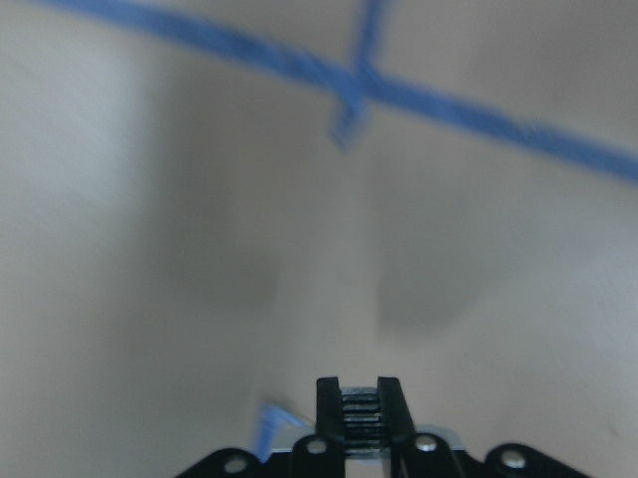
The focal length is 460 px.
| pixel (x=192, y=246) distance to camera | 0.20 meters |
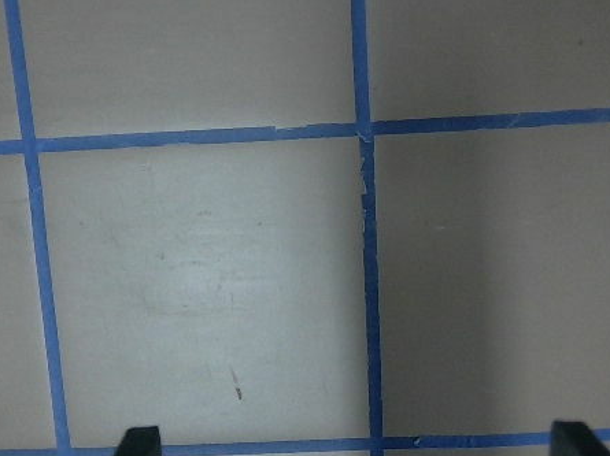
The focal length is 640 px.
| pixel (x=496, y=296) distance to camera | 0.47 meters |
